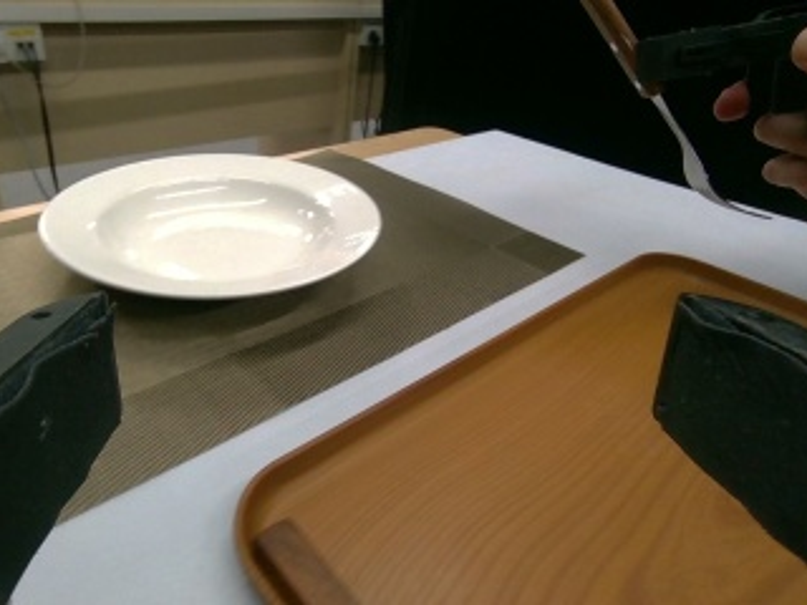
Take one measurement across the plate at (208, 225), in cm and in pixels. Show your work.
True size ≈ 20.5 cm
Edges: (39, 226), (379, 226)
Apparent size = 379 - 39 = 340 px
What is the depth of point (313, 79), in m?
1.894
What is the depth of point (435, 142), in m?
0.696
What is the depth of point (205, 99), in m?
1.659
